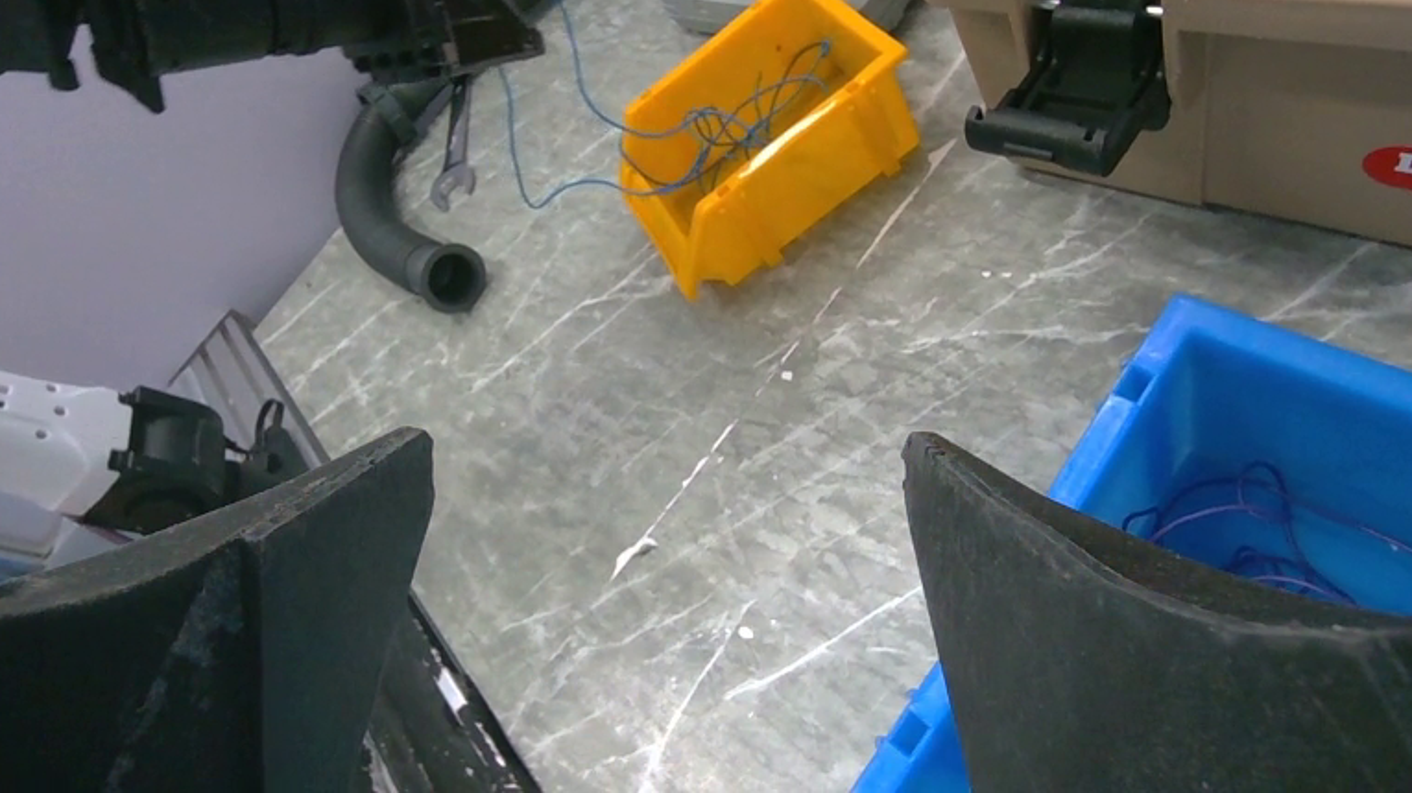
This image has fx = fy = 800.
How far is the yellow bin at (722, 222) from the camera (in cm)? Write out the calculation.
True span ≈ 18.4 cm
Edge pixels: (647, 231), (888, 36)
Apparent span = √((888 − 647)² + (231 − 36)²) = 310 px
Depth = focal length × true span / apparent span = 800 × 18.4 / 310 = 47.5 cm
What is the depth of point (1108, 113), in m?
0.28
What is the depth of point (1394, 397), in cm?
22.9
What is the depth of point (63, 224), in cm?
67.5
